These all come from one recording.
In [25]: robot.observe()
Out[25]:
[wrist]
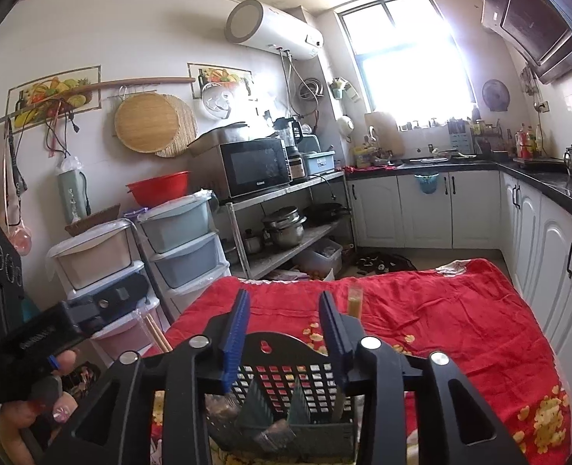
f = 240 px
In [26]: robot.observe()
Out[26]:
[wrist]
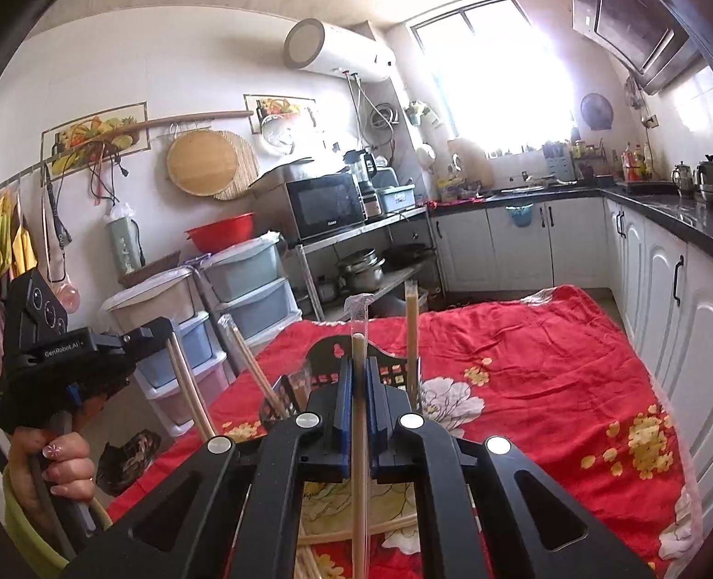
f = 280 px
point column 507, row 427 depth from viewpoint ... 10.7 inches
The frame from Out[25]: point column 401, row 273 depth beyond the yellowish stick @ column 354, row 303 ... 13.6 inches
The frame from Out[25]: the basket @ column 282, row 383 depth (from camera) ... 9.0 inches
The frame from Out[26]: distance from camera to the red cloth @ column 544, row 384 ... 12.1 inches
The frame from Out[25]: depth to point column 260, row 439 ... 6.8 inches
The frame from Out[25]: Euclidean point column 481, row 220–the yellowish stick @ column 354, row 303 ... 68.0 inches
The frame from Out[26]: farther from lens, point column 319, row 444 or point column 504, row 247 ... Point column 504, row 247
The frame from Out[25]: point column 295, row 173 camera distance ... 55.8 inches
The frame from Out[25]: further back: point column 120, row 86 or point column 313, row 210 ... Point column 313, row 210
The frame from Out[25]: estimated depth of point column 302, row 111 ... 79.7 inches
